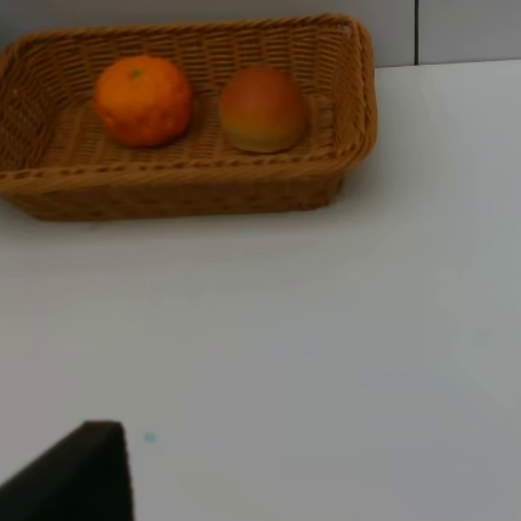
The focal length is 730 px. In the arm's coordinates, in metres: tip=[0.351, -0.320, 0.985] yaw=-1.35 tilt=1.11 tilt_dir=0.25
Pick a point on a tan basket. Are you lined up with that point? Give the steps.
Tan basket: at (166, 192)
Where the gripper would land if lowered vertically: below the picture
Offset right in the picture ≈ -0.153 m
Offset up in the picture ≈ 0.322 m
Picture right, in the arm's axes = (cos(yaw), sin(yaw)) = (cos(-1.35), sin(-1.35)) = (0.219, -0.976)
Picture up, in the arm's axes = (-sin(yaw), cos(yaw)) = (0.976, 0.219)
Move = offset right × picture right + offset up × picture up = -0.153 × (0.219, -0.976) + 0.322 × (0.976, 0.219) = (0.281, 0.220) m
Target = tip + move = (0.351, -0.320) + (0.281, 0.220) = (0.632, -0.100) m
Distance to move = √(0.281² + 0.220²) = 0.357 m
Lined up (within 0.02 m)? 0.357 ≥ 0.02, so no
